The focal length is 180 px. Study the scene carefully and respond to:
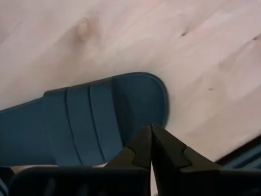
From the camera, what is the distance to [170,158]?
6.2 cm

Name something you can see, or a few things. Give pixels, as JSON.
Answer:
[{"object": "black slide", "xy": [132, 133]}]

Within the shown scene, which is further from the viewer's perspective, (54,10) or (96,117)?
(54,10)

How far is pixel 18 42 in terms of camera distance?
8.75 inches

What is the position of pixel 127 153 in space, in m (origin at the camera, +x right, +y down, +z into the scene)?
(-0.001, 0.021, 0.066)

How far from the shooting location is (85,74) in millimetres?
221

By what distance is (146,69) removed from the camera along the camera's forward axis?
0.212 meters

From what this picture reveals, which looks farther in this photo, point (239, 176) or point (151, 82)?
point (151, 82)

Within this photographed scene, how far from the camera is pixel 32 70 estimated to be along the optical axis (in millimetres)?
226

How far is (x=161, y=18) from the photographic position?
7.96 inches

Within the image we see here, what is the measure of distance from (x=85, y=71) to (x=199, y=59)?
137mm

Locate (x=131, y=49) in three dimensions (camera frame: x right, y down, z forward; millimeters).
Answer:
(2, -57, 211)

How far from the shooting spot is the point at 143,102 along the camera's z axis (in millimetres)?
188

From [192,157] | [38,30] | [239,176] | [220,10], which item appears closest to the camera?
[239,176]

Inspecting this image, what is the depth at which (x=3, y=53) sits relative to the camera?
0.742 feet

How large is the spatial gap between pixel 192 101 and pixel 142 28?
0.104m

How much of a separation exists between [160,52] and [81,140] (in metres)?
0.131

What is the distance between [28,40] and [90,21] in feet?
0.275
